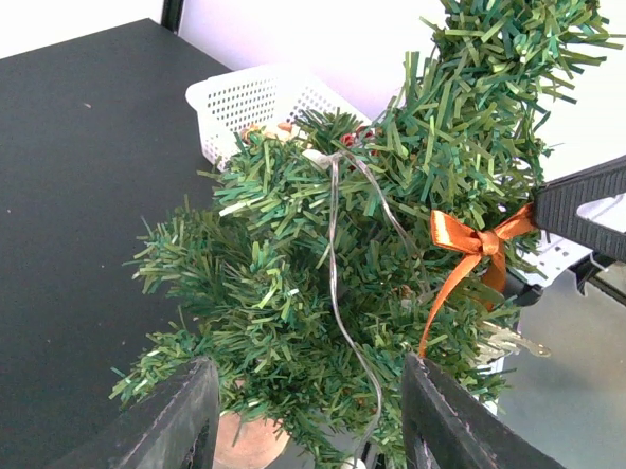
between the spot at (521, 83) and the spot at (611, 311) which is further from camera

The spot at (611, 311)

Would you say the spot at (517, 211) is behind the spot at (368, 10), depth-wise, from the camera's view? (yes/no)

No

How far from the camera would you say the spot at (427, 453) is?

~8.0 centimeters

The spot at (263, 337) is how far from the camera?

~19.3 centimeters

how far is it the spot at (611, 311) to the spot at (368, 10)

~75.4 centimeters

Find the depth of the spot at (393, 384).

~18.5 centimeters

Could you work out the distance between the spot at (393, 384) and the spot at (517, 211)?

~9.3 centimeters

